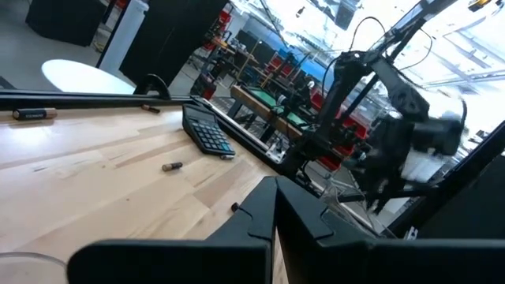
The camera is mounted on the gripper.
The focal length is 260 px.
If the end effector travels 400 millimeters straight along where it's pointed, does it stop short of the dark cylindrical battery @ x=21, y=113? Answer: nope
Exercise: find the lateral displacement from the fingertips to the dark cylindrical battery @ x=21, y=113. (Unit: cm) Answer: 31.1 centimeters to the left
